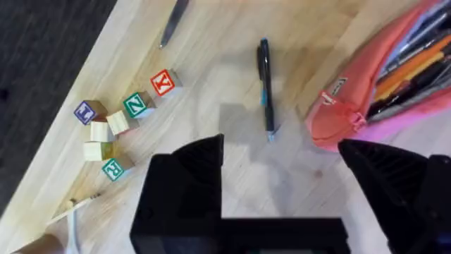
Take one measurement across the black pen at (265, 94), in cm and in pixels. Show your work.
True size ≈ 14.2 cm
Endpoints: (262, 39), (269, 140)
Apparent size = √((269 − 262)² + (140 − 39)²) = 101 px
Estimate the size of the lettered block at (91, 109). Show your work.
True size ≈ 4.1 cm
Endpoints: (81, 121), (99, 102)
Apparent size = √((99 − 81)² + (121 − 102)²) = 26 px
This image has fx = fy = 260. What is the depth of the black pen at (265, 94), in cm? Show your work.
Distance from the camera = focal length × true size ÷ apparent size = 260 × 14.2 ÷ 101 = 36.6 cm
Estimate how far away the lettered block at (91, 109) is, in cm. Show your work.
Distance from the camera = focal length × true size ÷ apparent size = 260 × 4.1 ÷ 26 = 41.0 cm
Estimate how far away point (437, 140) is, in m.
0.332
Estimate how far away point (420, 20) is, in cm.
24.2
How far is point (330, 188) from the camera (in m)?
0.359
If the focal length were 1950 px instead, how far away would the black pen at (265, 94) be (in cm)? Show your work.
Distance from the camera = focal length × true size ÷ apparent size = 1950 × 14.2 ÷ 101 = 274.2 cm
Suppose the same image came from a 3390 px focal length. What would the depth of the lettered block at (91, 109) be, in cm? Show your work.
Distance from the camera = focal length × true size ÷ apparent size = 3390 × 4.1 ÷ 26 = 534.6 cm
